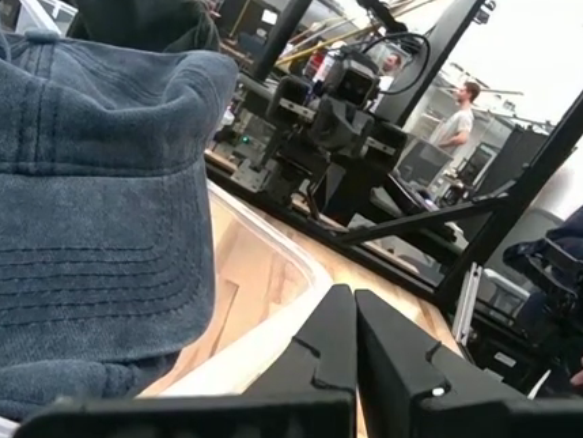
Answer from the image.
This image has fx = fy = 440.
camera depth of point column 359, row 340: 9 cm.
farther from camera (point column 502, row 206 vs point column 267, row 435): Point column 502, row 206.
point column 454, row 359 camera distance: 7 cm.
lens-to-point column 97, row 181 distance: 21 cm.
3D dist point column 394, row 380 to point column 359, row 340: 2 cm.
point column 394, row 380 depth: 7 cm.
